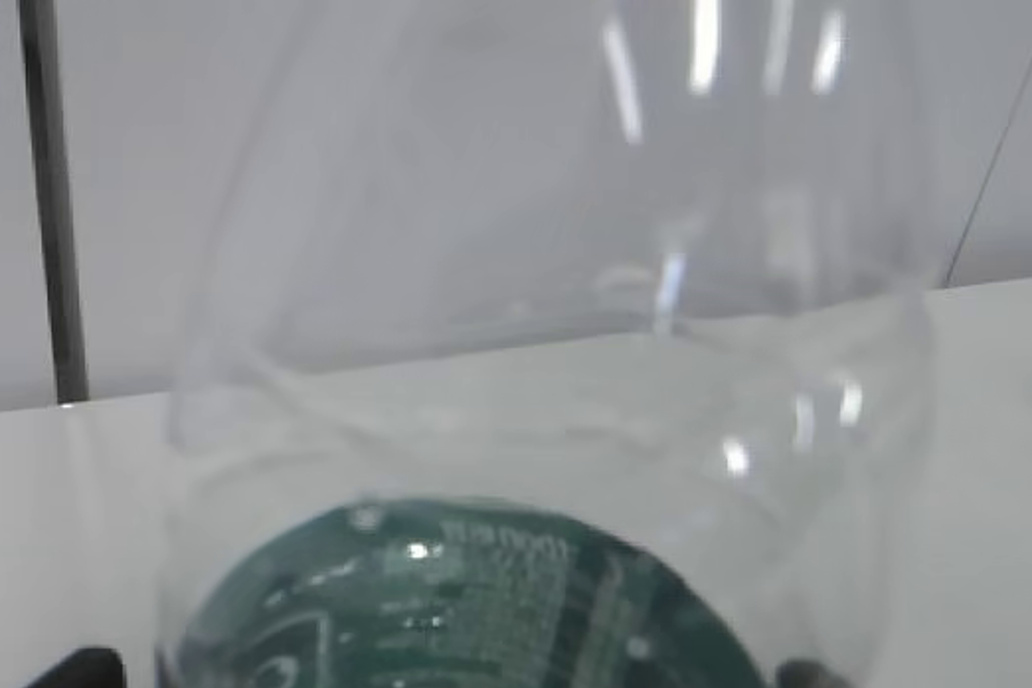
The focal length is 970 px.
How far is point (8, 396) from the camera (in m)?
0.280
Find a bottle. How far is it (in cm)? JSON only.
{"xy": [550, 406], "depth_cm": 33.3}
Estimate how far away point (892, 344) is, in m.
0.391
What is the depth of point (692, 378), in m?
0.360
